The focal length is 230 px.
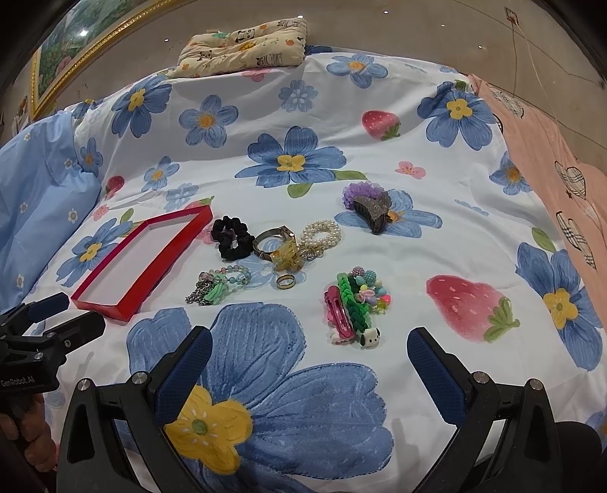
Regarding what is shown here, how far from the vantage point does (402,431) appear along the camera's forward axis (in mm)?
131

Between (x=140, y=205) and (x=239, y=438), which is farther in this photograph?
(x=140, y=205)

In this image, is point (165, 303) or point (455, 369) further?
point (165, 303)

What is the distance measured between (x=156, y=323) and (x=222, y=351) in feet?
0.295

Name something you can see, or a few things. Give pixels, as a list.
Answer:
- pale blue cover (41, 197)
- pink blanket (562, 181)
- small cream pillow (242, 46)
- gold-framed painting (72, 49)

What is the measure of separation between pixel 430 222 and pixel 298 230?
0.719 feet

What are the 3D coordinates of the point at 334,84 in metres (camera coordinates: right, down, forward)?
(0.074, -0.506, 0.531)

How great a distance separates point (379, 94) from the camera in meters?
0.535

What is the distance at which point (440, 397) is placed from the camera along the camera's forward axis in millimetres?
70

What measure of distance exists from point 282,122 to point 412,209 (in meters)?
0.445

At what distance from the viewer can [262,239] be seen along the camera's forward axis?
35.5cm

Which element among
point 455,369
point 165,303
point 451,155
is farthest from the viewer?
point 451,155

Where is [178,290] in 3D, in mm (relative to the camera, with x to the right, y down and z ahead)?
(-177, 41, 281)

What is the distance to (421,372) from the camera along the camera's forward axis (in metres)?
0.090

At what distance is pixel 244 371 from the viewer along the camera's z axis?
17.7 centimetres

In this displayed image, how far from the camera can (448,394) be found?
0.065 metres

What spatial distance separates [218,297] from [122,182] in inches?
28.91

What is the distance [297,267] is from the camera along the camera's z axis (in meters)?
0.297
